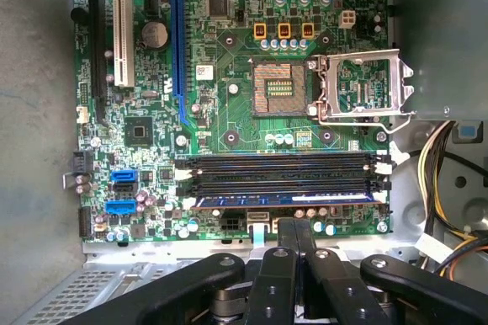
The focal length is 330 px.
**Question:** Is the empty processor socket too big across to fit between gripper fingers set to 6 cm? Answer yes or no.
**Answer:** no

**Question:** What 3D move in camera directions (left/right, up/down, forward/back) takes the green motherboard at (236,47) to the position of the ram at (286,196)?
**Answer:** right: 3.9 cm / down: 11.3 cm / back: 1.1 cm

**Question:** Relative to the empty processor socket at (273,85), where is the green motherboard at (236,47) along the camera's left/right, up/down and forward/back axes?
**Answer:** left: 2.9 cm / up: 2.9 cm / back: 0.1 cm

